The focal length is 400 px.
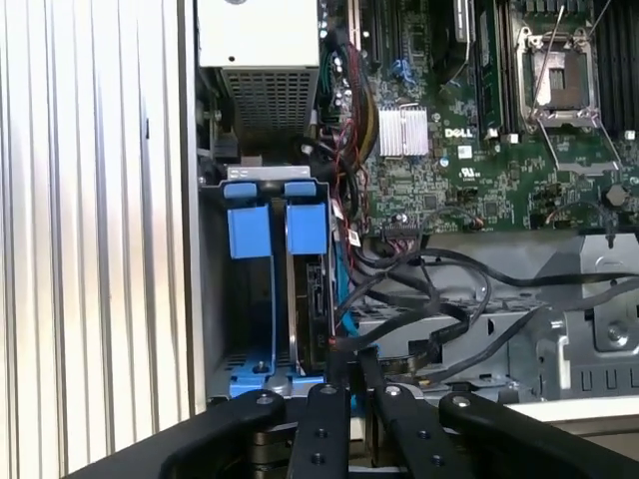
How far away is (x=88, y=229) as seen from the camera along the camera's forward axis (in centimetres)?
33.7

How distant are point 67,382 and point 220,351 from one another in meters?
0.171

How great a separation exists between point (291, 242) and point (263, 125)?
4.86 inches

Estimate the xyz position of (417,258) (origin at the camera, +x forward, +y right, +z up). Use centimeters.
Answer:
(35.3, 8.8, -1.3)

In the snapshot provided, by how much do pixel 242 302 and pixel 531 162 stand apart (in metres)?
0.300

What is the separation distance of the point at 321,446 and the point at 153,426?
31.2cm

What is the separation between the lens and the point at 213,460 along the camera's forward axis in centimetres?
8.8

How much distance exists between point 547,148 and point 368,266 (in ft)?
0.643

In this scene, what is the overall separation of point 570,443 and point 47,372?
378 mm

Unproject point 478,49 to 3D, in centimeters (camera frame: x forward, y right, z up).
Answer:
(35.7, 14.6, 17.8)

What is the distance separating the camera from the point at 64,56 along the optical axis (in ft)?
1.124

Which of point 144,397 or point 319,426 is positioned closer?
point 319,426

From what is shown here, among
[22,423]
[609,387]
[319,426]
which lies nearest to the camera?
[319,426]

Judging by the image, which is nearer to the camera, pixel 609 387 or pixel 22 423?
pixel 609 387

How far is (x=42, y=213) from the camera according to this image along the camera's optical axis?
0.332m

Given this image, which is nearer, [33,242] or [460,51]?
[460,51]

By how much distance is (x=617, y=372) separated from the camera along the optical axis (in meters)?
0.284

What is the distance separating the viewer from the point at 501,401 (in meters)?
0.213

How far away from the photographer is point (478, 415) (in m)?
0.093

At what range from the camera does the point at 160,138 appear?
34.9 centimetres

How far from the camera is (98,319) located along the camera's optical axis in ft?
1.097

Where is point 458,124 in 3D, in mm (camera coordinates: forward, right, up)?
(365, 130, 112)

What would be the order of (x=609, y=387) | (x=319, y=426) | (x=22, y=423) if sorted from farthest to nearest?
1. (x=22, y=423)
2. (x=609, y=387)
3. (x=319, y=426)
